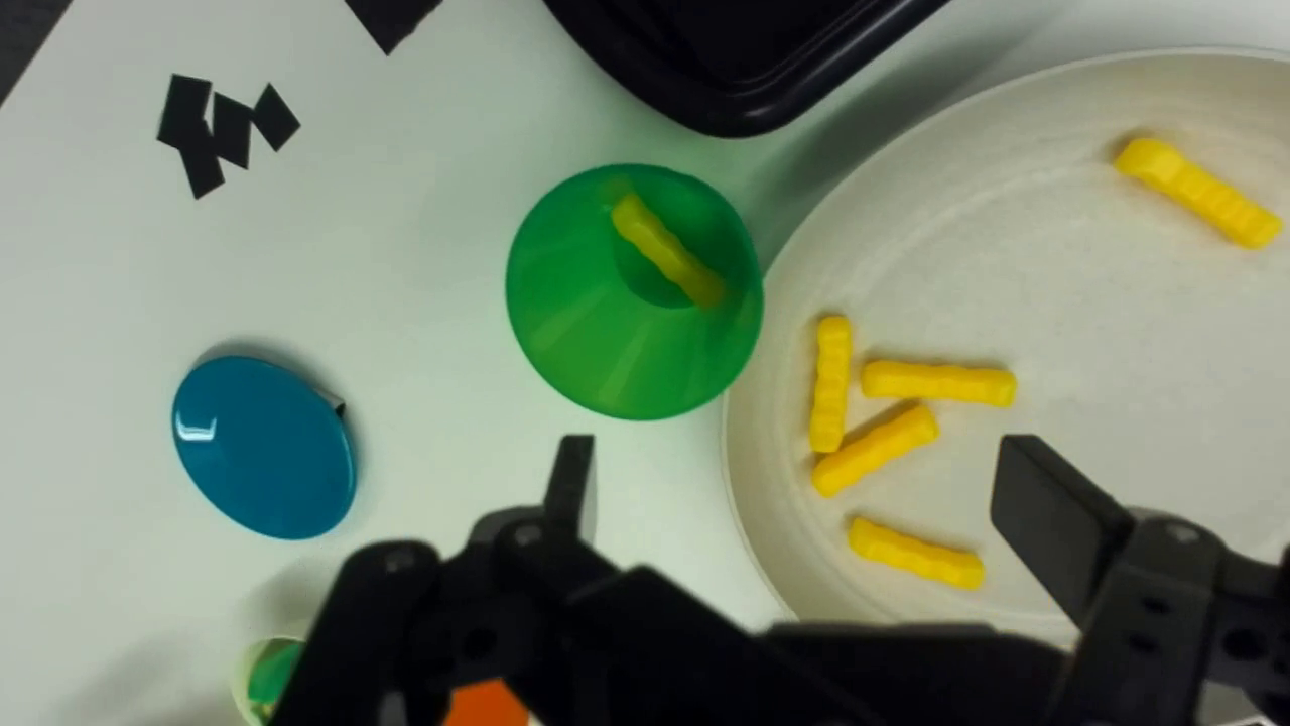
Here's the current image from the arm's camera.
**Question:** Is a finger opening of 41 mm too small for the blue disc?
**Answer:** Yes

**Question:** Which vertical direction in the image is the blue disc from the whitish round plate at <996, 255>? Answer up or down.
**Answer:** down

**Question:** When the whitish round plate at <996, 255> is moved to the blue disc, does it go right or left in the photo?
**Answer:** left

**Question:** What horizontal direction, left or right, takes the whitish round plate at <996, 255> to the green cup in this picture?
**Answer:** left

